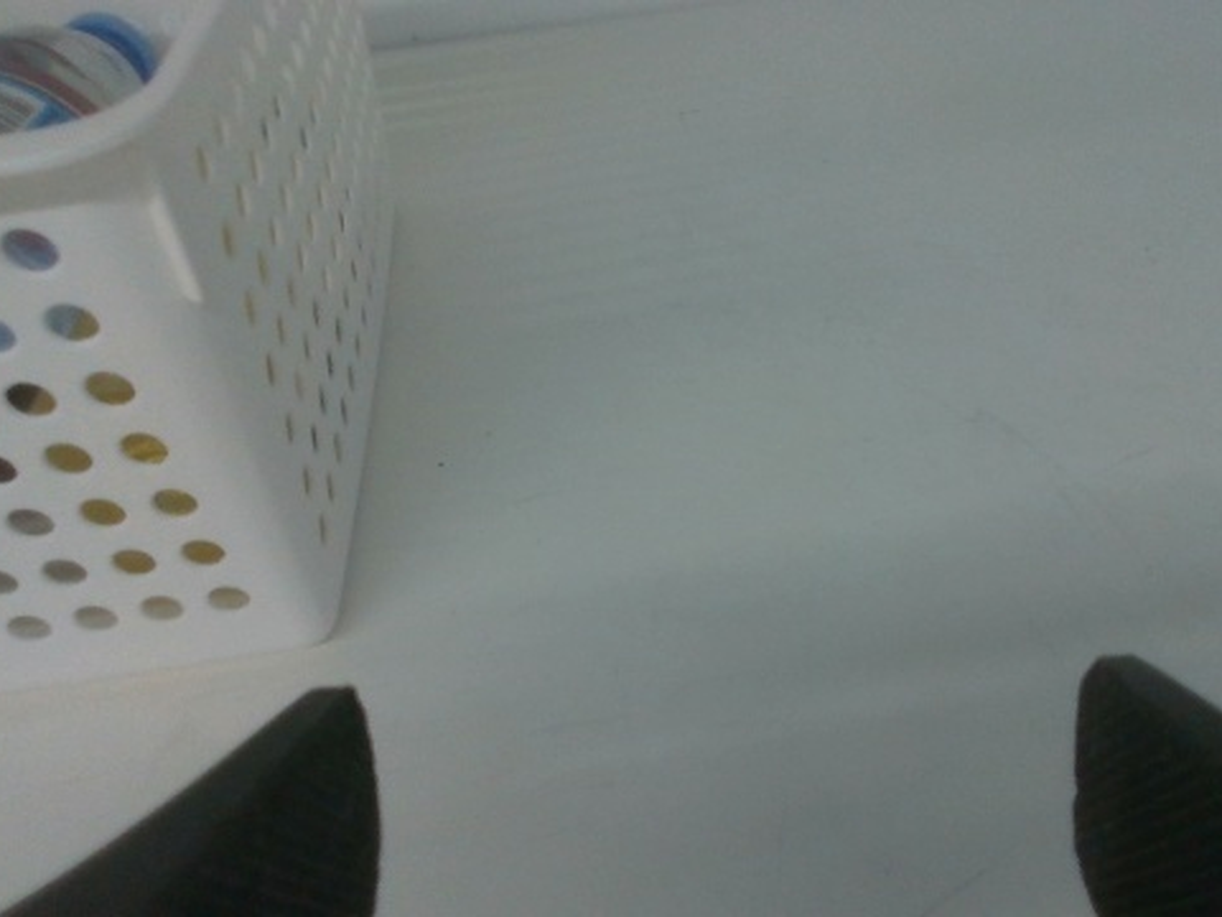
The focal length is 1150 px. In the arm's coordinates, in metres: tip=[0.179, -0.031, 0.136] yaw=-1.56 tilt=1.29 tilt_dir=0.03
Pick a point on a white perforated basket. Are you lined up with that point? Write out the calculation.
White perforated basket: at (268, 304)
Going straight down, the gripper lands: below the picture
Offset right in the picture ~ -0.101 m
Offset up in the picture ~ 0.149 m
Picture right, in the arm's axes = (cos(yaw), sin(yaw)) = (cos(-1.56), sin(-1.56)) = (0.011, -1.000)
Picture up, in the arm's axes = (-sin(yaw), cos(yaw)) = (1.000, 0.011)
Move = offset right * picture right + offset up * picture up = -0.101 * (0.011, -1.000) + 0.149 * (1.000, 0.011) = (0.148, 0.103) m
Target = tip + move = (0.179, -0.031) + (0.148, 0.103) = (0.327, 0.072) m
Distance to move = sqrt(0.148**2 + 0.103**2) = 0.180 m
Lined up (within 0.02 m)? 0.180 >= 0.02, so no
